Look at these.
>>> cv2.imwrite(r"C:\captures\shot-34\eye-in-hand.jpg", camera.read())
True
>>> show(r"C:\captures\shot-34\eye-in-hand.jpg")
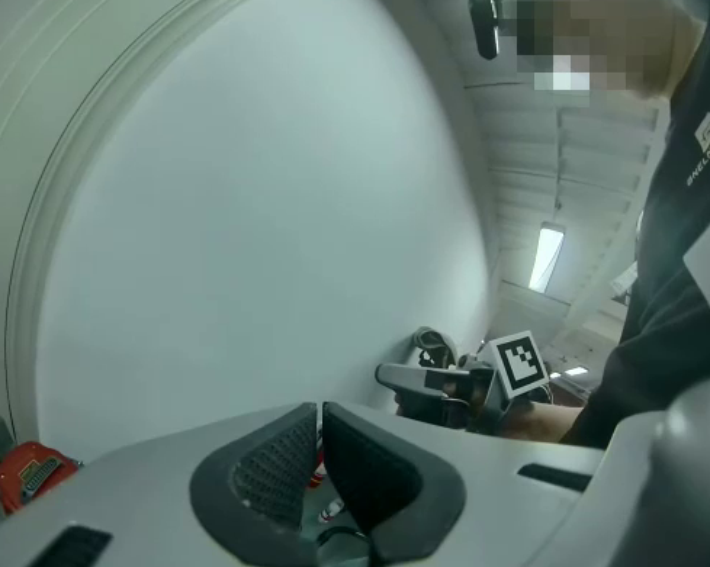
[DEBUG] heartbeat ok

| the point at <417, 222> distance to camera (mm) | 1045 |
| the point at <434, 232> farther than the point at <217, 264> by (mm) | 686 |
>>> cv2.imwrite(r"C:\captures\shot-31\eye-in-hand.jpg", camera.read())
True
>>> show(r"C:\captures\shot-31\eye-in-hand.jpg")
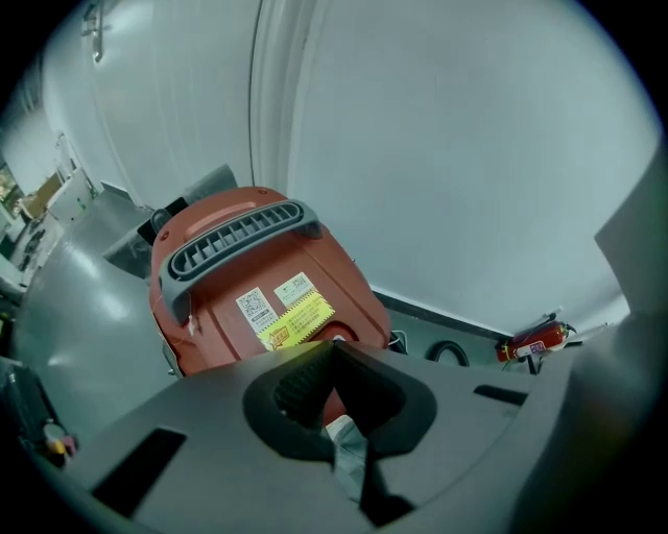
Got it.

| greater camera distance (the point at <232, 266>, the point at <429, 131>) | point at <429, 131> |
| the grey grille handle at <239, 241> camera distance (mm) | 105 |
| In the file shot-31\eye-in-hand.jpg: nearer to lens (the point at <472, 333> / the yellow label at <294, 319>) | yellow label at <294, 319> |
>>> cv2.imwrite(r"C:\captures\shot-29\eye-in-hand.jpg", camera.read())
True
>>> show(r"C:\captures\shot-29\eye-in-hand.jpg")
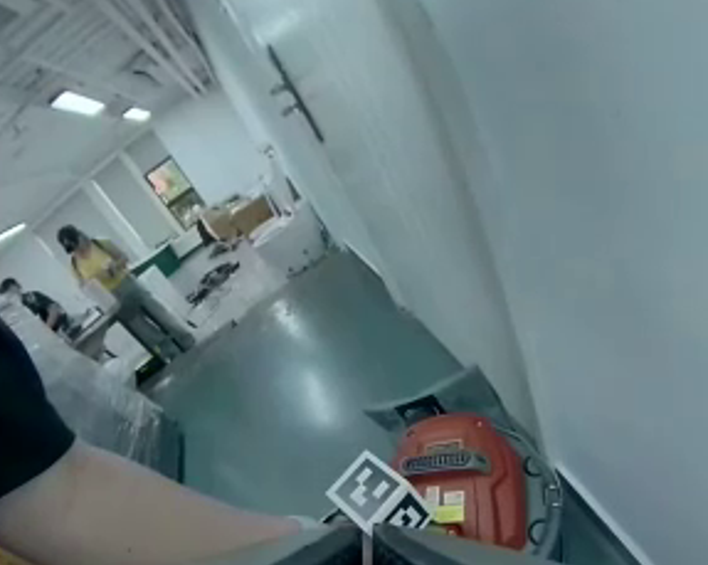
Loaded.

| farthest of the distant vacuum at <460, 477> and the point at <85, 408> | point at <85, 408> |
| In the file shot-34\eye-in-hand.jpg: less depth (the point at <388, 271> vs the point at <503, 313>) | point at <388, 271> |
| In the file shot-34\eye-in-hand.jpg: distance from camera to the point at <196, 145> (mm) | 387 |
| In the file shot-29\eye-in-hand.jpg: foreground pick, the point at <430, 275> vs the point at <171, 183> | point at <430, 275> |
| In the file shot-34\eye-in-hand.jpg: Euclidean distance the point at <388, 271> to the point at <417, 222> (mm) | 288 |
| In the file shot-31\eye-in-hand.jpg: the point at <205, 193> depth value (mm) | 229 |
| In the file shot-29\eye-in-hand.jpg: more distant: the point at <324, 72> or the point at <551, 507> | point at <324, 72> |
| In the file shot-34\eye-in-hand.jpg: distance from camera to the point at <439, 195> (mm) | 1121 |
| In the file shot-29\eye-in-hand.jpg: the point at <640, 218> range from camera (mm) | 248 |
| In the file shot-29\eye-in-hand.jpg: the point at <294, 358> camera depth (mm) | 2170 |
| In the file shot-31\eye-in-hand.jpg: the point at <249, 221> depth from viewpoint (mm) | 117 |
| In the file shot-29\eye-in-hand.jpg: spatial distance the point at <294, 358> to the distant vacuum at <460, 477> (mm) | 1752 |
